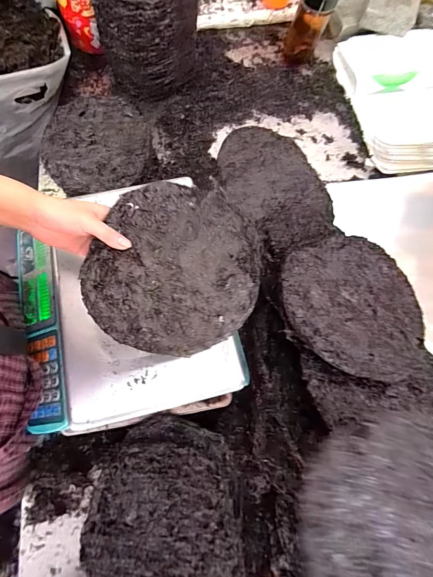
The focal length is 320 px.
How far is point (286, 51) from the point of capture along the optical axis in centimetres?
76.8

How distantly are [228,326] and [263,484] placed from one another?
36.3cm

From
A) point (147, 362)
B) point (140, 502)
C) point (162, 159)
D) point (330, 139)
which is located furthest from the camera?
point (330, 139)

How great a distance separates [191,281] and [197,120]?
1.743ft

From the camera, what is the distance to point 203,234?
0.373m

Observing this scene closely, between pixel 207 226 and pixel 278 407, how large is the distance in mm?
276

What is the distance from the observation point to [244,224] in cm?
37.4

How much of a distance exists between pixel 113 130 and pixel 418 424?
1.977 ft

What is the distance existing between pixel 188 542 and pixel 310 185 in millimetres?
594

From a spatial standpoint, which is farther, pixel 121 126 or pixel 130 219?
pixel 121 126

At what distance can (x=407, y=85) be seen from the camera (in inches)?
30.34

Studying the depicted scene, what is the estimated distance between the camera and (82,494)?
55.1 cm

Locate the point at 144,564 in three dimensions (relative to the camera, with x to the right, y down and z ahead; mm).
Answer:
(-99, 352, 472)

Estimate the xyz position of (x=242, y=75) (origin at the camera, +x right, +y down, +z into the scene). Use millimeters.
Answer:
(66, -548, 753)

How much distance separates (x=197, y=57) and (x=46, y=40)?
0.359 m

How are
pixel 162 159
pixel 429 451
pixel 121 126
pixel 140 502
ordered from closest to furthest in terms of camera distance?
1. pixel 429 451
2. pixel 140 502
3. pixel 121 126
4. pixel 162 159

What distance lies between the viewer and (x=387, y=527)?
325 mm

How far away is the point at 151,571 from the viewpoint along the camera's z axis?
473 mm

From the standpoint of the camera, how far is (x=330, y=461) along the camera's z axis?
0.340 meters

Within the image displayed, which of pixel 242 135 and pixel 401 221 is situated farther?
pixel 401 221

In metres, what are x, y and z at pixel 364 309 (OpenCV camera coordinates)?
(0.199, 0.023, 0.476)

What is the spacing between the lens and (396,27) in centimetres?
76.9

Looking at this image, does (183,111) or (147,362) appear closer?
(147,362)
